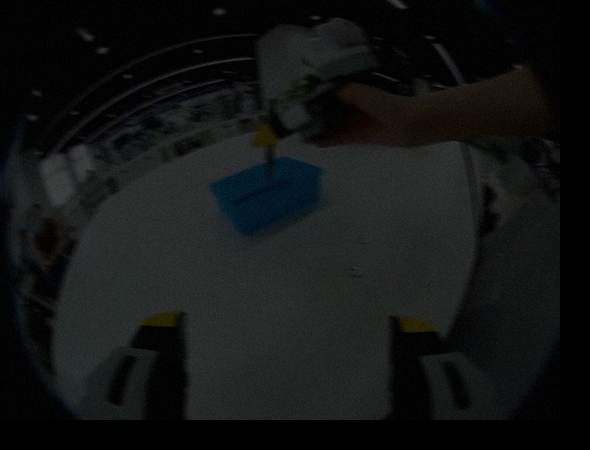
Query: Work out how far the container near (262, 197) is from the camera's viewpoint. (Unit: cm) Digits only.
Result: 24.9
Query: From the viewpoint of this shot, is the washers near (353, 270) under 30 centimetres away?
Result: Yes.
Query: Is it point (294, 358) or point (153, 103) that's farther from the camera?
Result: point (153, 103)
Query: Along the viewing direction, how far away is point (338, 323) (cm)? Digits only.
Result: 15.6
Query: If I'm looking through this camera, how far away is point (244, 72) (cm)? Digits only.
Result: 354.0
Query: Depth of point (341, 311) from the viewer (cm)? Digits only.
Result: 16.5
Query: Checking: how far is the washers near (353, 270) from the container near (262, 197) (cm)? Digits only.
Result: 15.2
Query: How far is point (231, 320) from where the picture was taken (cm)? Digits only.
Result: 16.7
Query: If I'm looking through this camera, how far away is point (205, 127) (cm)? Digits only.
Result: 210.2
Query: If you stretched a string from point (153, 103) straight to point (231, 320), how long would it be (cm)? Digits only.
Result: 554.6
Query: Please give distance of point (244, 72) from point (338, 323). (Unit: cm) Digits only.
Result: 552.1
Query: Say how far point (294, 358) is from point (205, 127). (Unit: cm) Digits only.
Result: 273.3
